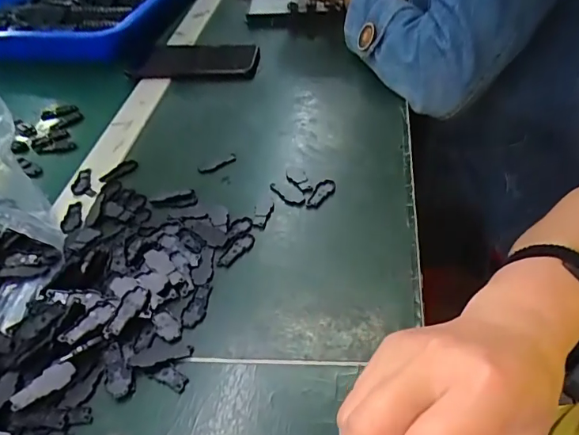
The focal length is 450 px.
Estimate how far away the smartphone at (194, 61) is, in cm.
58.3
